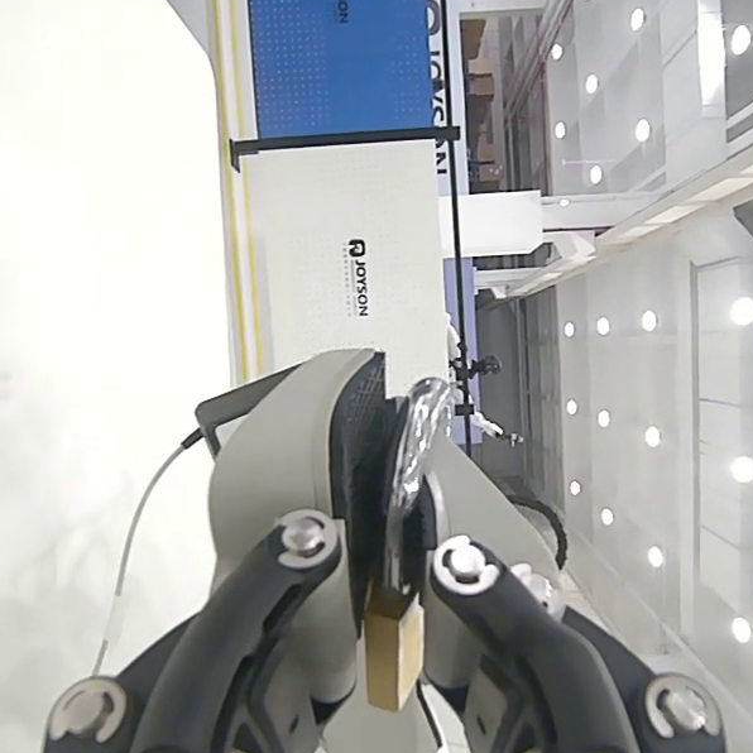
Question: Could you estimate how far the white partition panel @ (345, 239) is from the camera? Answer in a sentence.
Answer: The white partition panel @ (345, 239) is at a depth of 303.2 centimeters.

